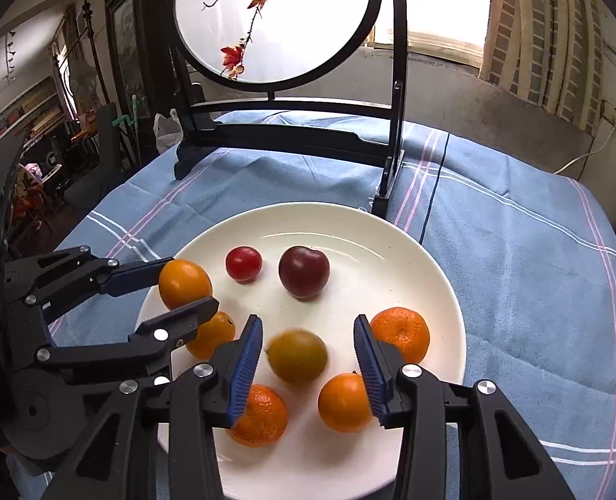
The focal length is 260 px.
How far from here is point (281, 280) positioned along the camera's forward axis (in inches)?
8.30

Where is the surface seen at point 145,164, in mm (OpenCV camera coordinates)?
(-1094, -586, 1440)

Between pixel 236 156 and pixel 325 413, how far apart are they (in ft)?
1.310

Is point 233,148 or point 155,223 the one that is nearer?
point 155,223

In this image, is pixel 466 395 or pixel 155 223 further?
pixel 155 223

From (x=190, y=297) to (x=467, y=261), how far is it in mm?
256

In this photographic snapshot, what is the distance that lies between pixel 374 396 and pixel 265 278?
175 mm

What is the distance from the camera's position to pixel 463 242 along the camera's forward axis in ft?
0.828

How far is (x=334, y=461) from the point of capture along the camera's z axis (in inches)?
4.95

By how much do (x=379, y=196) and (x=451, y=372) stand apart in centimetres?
20.0

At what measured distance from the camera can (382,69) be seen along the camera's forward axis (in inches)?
29.92

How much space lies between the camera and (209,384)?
6.9 centimetres

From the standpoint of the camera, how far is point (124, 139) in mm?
1557

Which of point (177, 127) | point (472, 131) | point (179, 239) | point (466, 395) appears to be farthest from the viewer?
point (177, 127)

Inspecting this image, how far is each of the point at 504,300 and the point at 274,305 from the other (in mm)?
223

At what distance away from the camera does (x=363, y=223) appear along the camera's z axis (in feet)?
0.781

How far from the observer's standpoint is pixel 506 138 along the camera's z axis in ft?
2.195

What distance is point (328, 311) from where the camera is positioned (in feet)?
0.680

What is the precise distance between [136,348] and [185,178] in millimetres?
368

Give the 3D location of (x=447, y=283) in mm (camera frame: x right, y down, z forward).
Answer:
(108, 26, 179)

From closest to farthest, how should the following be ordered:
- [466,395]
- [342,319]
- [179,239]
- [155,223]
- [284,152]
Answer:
[466,395], [342,319], [179,239], [155,223], [284,152]

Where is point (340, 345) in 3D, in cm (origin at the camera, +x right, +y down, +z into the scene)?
(2.5, 7.3, 18.7)

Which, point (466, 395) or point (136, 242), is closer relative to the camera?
point (466, 395)
